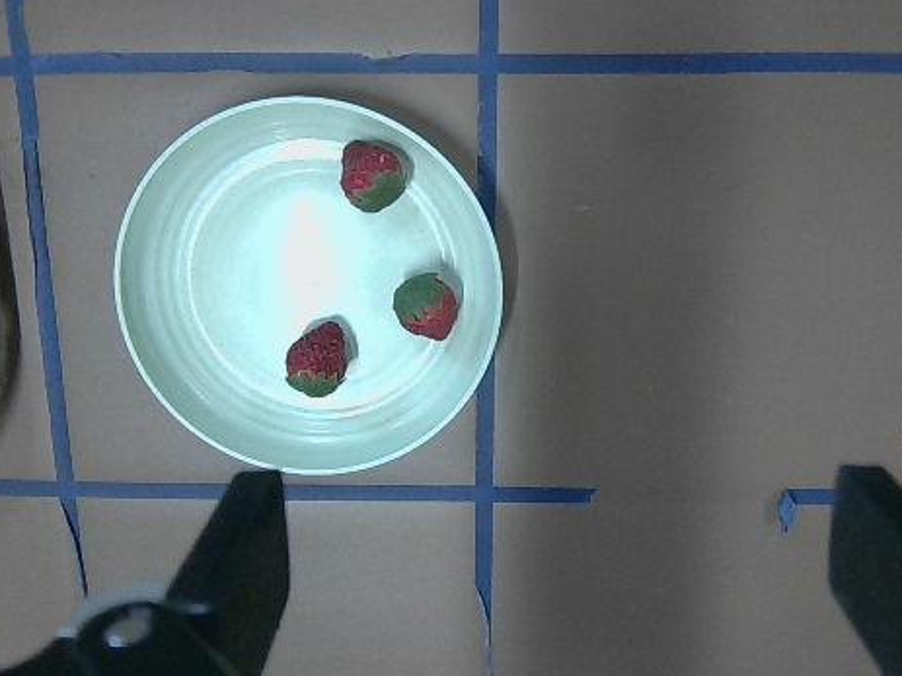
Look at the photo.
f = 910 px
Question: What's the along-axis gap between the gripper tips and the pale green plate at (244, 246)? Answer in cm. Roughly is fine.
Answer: Around 31 cm

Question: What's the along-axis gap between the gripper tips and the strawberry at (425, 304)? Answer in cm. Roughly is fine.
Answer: Around 29 cm

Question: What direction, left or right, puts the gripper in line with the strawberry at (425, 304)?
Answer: Left

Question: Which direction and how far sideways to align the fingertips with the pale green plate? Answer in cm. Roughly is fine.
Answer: Left by 15 cm

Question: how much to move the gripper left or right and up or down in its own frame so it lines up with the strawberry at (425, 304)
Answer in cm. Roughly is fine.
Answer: Left by 5 cm / down by 4 cm

